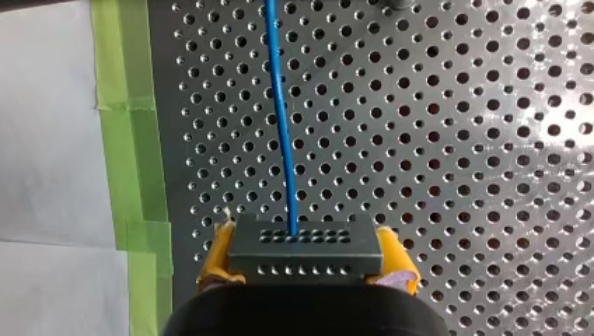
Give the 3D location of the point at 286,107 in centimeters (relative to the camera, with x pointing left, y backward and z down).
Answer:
(1.0, -32.8, -5.7)

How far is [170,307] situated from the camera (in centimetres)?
36.3

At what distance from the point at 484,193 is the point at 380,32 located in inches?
5.45

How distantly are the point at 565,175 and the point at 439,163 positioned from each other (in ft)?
0.28

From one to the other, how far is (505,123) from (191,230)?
0.25m

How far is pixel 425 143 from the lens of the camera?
0.31 metres

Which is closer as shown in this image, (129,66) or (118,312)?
(129,66)

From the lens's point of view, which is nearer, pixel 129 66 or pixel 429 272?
pixel 429 272

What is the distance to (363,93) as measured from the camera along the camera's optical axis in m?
0.31

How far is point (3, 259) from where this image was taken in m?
0.39

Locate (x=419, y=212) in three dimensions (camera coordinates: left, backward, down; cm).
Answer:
(-9.1, -31.7, 2.4)

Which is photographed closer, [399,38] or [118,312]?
[399,38]

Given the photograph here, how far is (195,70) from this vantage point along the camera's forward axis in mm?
336

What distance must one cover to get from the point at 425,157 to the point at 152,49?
228 mm

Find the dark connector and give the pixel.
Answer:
(306, 241)

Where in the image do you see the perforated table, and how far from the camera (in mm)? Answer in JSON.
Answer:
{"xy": [456, 140], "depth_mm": 306}

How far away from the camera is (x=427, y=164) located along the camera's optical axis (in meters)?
0.31

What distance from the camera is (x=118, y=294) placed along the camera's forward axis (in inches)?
14.65

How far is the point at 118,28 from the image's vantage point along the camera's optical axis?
33.9 centimetres
